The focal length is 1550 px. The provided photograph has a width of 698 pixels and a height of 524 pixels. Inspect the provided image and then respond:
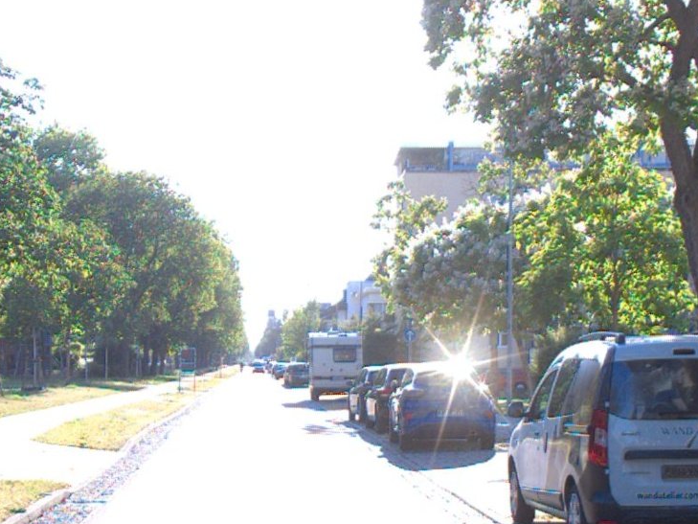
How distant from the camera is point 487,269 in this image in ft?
157

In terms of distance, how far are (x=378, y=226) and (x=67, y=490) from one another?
4088cm

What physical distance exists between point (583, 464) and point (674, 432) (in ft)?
2.67

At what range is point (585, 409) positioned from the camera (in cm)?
1296

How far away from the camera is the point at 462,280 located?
1818 inches

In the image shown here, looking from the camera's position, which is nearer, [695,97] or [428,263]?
[695,97]

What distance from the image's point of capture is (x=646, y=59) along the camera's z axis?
108 ft

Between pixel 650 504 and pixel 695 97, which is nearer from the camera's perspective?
pixel 650 504

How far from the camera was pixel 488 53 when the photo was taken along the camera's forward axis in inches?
1300

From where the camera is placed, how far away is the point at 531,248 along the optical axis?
4651 cm

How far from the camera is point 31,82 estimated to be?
130 ft

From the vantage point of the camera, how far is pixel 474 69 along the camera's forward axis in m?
33.1

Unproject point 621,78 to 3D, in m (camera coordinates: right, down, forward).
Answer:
(5.04, -3.24, 29.11)

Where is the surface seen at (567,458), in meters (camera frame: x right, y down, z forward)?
(1.90, 1.64, 13.49)

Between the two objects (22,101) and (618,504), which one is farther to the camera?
(22,101)

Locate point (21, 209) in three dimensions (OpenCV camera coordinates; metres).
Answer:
(-8.07, -1.25, 37.94)

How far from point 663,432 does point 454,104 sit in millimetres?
20696

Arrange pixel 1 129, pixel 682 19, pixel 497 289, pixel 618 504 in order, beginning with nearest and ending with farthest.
pixel 618 504 → pixel 682 19 → pixel 1 129 → pixel 497 289

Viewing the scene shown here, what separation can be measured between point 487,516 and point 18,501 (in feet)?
16.8

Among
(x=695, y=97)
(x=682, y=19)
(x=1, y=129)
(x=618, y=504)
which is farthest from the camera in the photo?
(x=1, y=129)

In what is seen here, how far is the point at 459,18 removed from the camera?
29339mm

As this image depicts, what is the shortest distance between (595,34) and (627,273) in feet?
48.0

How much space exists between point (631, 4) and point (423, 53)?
16.8 ft
